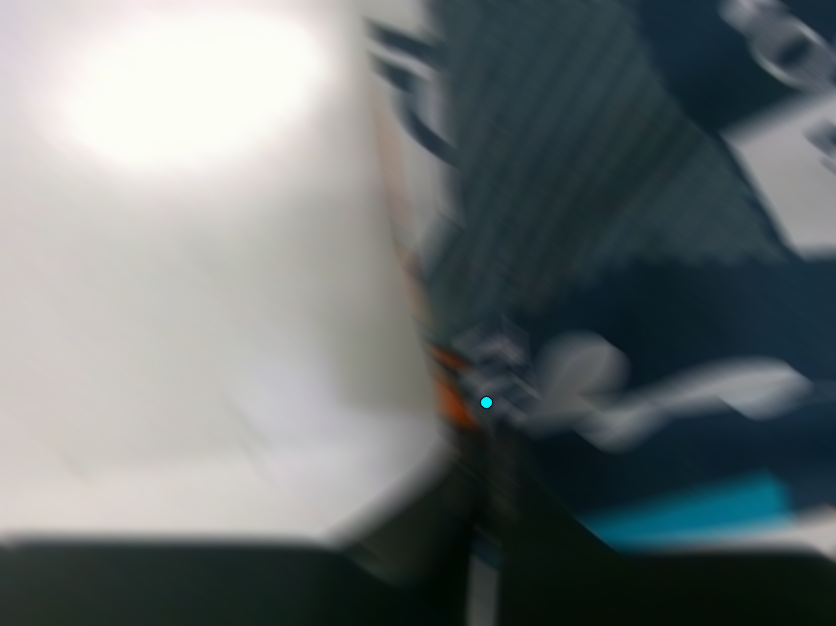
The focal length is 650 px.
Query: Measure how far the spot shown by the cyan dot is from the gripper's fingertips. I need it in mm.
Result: 9
